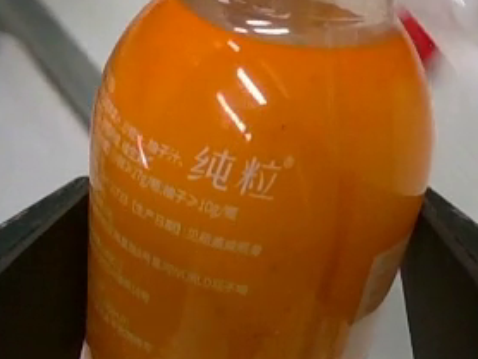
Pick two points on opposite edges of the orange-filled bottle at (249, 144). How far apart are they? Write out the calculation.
Actual size ≈ 5.6 cm
Endpoints: (96, 110), (425, 183)
Apparent size = √((425 − 96)² + (183 − 110)²) = 337 px
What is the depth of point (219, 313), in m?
0.104
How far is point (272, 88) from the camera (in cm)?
9.5
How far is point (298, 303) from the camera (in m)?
0.104
